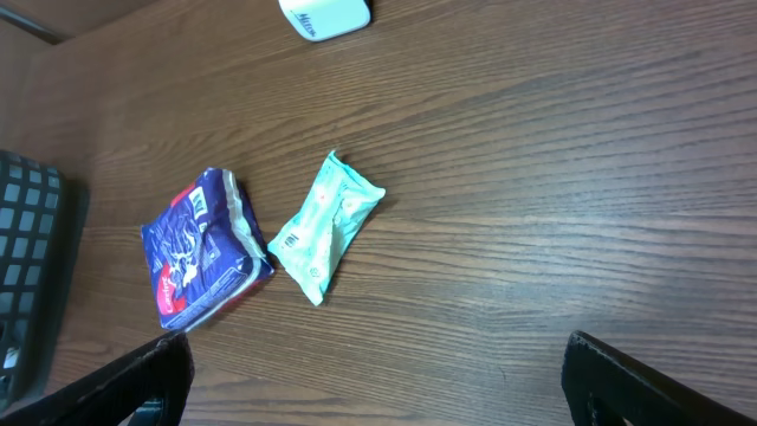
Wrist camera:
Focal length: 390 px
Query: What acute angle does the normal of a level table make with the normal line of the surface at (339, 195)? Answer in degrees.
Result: 12°
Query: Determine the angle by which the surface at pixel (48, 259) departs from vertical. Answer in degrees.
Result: 47°
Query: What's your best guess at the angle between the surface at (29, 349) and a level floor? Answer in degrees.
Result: 74°
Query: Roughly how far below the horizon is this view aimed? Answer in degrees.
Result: 62°
